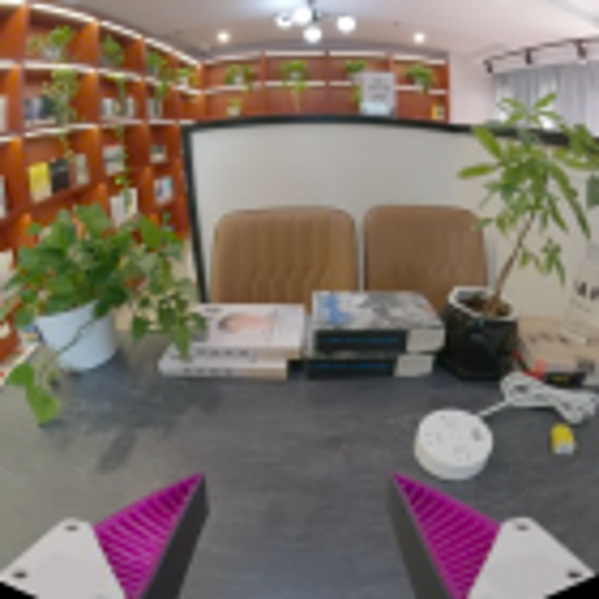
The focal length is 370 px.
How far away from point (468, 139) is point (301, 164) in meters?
0.706

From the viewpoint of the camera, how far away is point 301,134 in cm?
145.6

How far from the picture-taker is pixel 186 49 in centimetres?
346.0

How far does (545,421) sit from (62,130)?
8.510 ft

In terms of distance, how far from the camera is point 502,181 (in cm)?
47.4

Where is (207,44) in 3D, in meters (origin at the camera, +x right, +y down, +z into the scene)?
(-1.097, -3.183, 3.716)

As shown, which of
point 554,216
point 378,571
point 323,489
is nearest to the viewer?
point 378,571

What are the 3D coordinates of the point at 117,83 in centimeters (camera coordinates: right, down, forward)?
(-146.4, -182.1, 241.9)

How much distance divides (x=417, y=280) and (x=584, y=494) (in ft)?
2.765

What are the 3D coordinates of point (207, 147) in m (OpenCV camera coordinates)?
(-0.389, -0.661, 1.489)

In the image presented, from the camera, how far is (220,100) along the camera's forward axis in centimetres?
427.2

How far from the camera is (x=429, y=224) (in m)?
1.080

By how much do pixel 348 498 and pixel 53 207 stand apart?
2520 mm

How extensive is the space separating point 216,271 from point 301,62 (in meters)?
4.140

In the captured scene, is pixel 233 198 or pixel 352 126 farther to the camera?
pixel 233 198

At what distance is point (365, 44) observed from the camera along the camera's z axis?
380.9 centimetres

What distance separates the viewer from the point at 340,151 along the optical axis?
1.477 m

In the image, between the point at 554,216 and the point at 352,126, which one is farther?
the point at 352,126

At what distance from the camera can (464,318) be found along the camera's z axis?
532 millimetres

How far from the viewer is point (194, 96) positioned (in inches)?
163.86

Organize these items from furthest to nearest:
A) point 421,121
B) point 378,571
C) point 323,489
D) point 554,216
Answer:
point 421,121, point 554,216, point 323,489, point 378,571

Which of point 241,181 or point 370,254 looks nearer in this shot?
point 370,254

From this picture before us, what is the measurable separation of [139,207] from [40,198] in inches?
57.63
